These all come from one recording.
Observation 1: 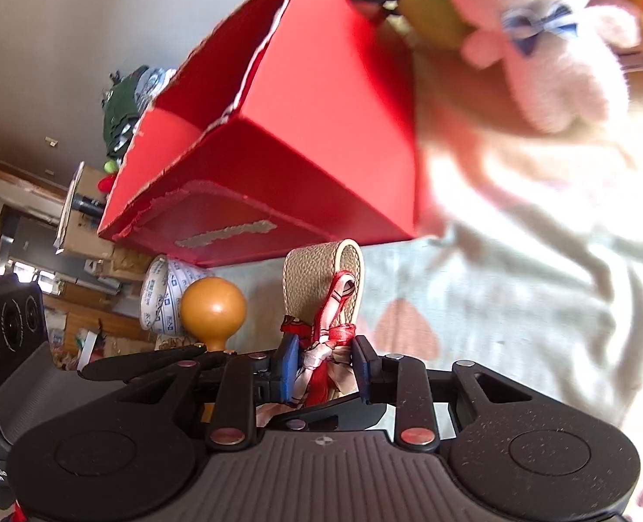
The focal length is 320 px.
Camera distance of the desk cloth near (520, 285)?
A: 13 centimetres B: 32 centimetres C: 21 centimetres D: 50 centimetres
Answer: A: 13 centimetres
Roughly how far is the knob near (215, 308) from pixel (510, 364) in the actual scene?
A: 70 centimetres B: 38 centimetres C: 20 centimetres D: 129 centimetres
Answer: C: 20 centimetres
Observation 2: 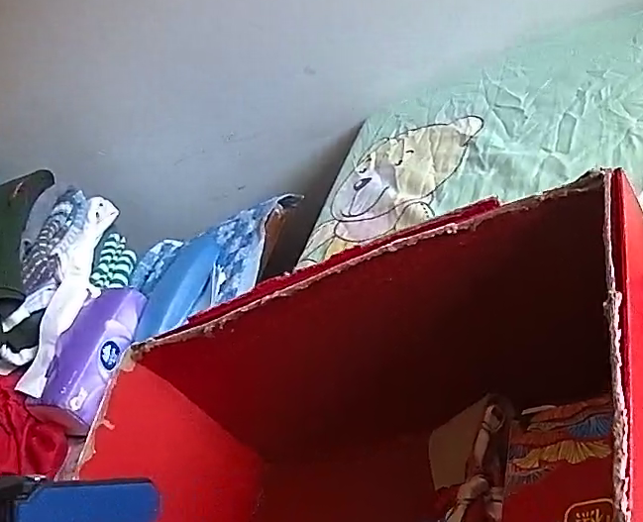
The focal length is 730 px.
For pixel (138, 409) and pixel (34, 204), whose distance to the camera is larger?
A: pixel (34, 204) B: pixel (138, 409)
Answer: A: pixel (34, 204)
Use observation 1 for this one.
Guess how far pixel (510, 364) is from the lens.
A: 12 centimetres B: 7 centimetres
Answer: A: 12 centimetres
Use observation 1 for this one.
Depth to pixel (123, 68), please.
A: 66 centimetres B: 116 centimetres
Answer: A: 66 centimetres
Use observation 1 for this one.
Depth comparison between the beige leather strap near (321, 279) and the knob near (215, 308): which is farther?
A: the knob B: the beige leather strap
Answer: A: the knob
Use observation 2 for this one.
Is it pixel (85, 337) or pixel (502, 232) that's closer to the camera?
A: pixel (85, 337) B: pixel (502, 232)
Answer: B: pixel (502, 232)
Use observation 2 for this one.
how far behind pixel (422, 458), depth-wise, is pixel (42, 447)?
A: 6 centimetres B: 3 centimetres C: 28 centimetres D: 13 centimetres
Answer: C: 28 centimetres
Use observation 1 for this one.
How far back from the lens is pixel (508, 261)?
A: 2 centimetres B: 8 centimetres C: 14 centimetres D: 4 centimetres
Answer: C: 14 centimetres
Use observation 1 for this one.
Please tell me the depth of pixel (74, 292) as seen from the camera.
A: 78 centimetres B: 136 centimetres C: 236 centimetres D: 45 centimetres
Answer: C: 236 centimetres
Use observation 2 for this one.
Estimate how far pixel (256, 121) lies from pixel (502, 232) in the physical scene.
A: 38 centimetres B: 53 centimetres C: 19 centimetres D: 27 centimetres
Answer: B: 53 centimetres
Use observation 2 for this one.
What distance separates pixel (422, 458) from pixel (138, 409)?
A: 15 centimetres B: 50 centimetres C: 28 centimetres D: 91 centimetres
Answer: A: 15 centimetres
